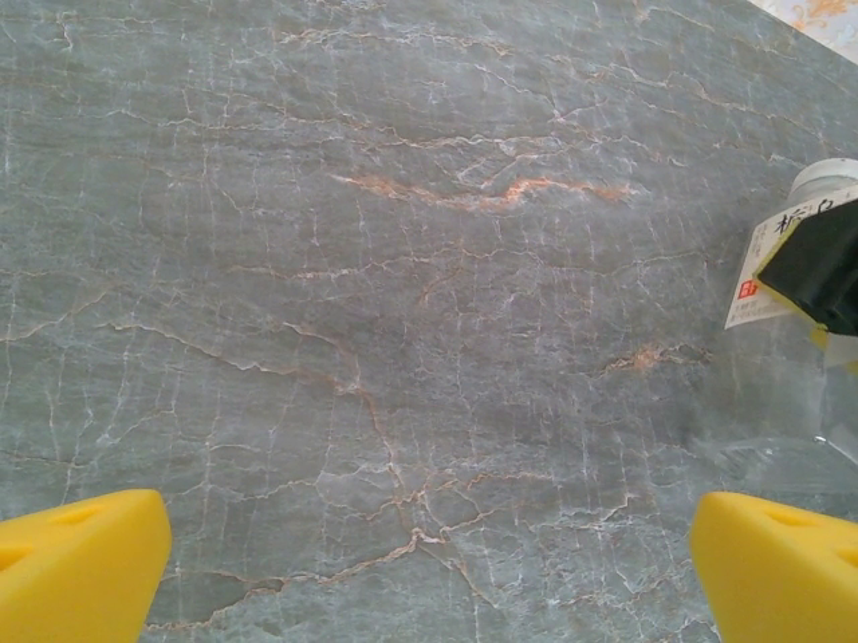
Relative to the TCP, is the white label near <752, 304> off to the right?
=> yes
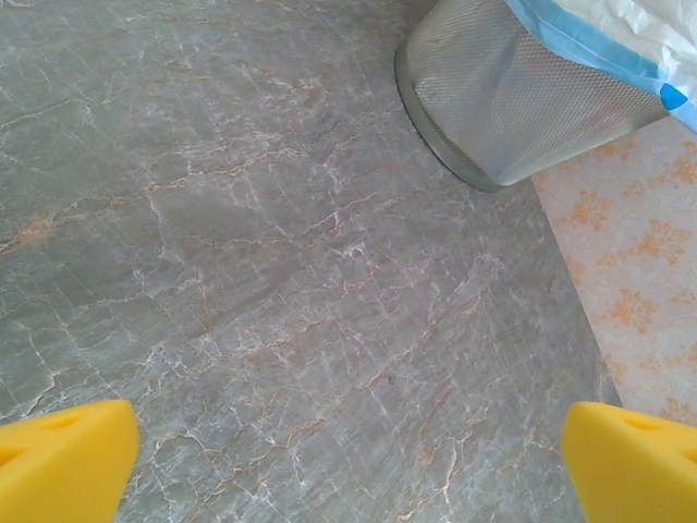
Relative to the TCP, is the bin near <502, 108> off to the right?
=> yes
